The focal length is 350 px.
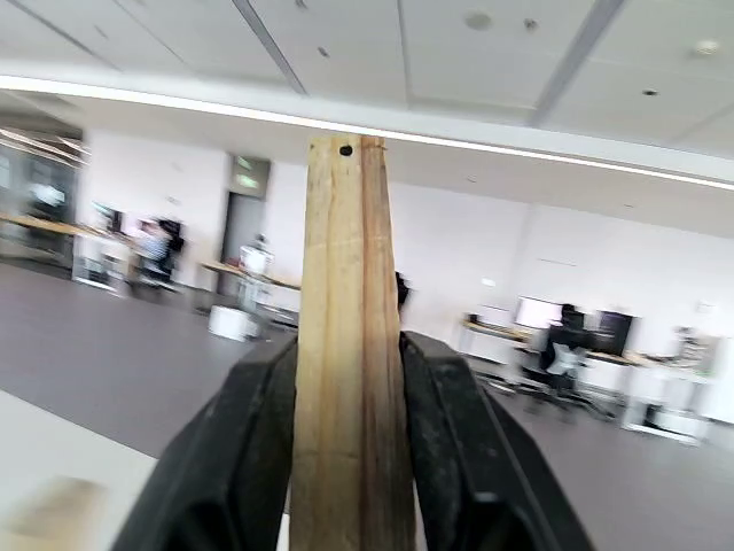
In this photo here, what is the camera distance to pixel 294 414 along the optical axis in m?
0.08

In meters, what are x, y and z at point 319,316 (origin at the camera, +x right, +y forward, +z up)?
(-0.011, 0.091, -0.003)

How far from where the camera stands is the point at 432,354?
0.263ft

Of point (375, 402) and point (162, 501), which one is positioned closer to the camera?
point (162, 501)

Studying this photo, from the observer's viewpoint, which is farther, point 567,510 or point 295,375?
point 295,375

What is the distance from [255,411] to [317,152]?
0.08 metres

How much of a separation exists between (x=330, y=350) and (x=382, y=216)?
0.143 ft

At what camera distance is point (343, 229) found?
0.10 meters

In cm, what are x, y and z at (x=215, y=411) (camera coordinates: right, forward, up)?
(-2.8, 6.7, -2.0)

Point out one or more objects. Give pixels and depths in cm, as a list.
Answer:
- wooden leg (349, 287): 9.3 cm

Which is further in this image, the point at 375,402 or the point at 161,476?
the point at 375,402

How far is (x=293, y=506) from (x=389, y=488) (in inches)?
0.85

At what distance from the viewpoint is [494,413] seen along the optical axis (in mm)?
65

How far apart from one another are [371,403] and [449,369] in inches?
0.81

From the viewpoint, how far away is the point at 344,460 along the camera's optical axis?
3.10 inches

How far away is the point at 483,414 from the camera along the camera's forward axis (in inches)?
2.52

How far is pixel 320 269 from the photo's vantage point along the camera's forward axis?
0.314ft

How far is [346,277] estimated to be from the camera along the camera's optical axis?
0.310 ft
